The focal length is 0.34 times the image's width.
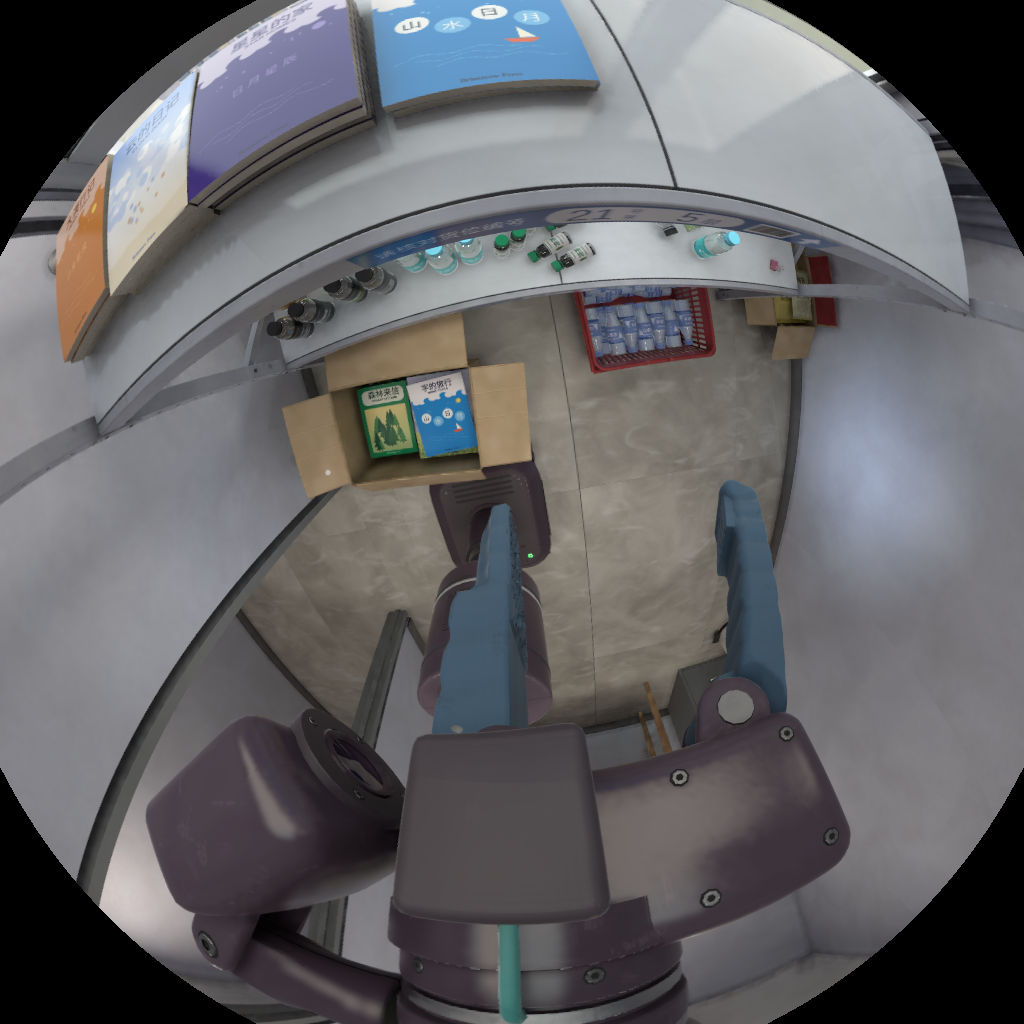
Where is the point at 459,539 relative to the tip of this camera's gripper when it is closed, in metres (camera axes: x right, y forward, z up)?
(-0.209, 1.143, -0.098)

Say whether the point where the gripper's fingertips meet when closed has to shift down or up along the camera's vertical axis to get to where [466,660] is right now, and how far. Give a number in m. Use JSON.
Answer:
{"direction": "down", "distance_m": 0.036}

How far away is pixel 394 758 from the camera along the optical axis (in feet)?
3.970

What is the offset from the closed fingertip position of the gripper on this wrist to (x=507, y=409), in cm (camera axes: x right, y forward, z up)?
(-1.4, 69.3, 28.5)

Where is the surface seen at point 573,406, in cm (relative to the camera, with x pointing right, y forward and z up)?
(24.3, 130.4, 41.7)

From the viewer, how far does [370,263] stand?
8.85 inches

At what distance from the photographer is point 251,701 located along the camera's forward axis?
1.653 meters

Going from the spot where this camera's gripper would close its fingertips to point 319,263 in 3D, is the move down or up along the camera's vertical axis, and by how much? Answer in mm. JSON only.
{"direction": "up", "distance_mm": 205}

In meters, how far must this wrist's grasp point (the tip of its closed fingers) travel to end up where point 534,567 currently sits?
1.491

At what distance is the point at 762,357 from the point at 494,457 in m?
1.335

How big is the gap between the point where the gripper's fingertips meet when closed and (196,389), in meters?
0.687

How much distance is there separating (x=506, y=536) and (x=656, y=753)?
9.828 ft

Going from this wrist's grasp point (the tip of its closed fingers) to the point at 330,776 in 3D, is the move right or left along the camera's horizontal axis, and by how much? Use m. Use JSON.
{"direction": "left", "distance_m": 0.041}

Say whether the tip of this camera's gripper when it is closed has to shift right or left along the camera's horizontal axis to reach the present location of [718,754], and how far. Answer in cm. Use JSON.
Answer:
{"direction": "right", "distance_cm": 4.2}

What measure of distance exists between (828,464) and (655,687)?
199.6 cm

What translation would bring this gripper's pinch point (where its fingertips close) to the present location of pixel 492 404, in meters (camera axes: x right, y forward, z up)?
(-0.054, 0.680, 0.295)

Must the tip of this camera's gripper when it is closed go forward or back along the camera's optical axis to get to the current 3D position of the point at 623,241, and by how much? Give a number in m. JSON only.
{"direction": "forward", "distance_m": 0.416}

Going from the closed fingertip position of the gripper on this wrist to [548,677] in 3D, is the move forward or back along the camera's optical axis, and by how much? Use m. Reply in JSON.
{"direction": "forward", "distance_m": 0.455}

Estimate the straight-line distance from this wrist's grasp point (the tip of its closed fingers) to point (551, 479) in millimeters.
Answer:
1267

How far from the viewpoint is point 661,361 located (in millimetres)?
1017
